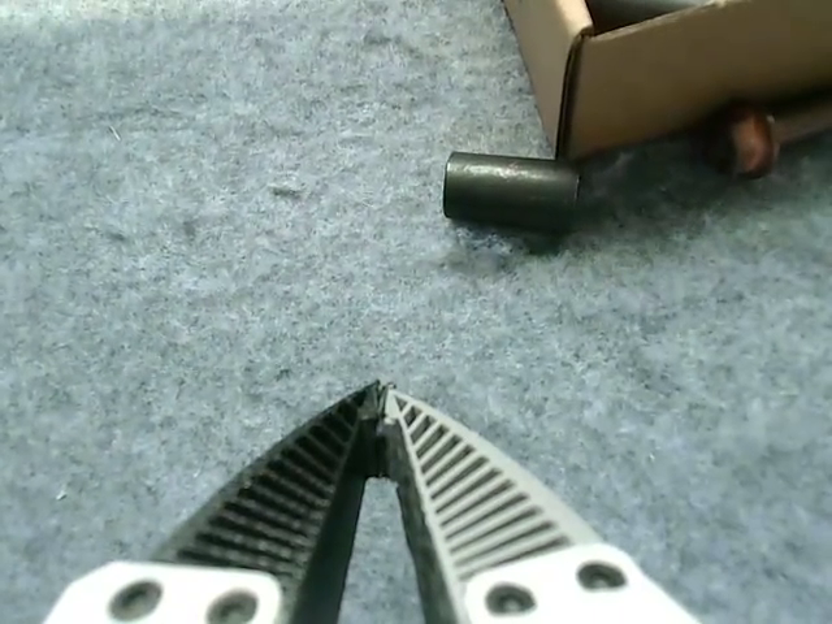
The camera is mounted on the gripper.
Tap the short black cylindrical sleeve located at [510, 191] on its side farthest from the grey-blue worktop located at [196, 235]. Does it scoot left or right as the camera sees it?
left

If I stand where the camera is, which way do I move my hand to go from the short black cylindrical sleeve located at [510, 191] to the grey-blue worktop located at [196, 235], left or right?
left

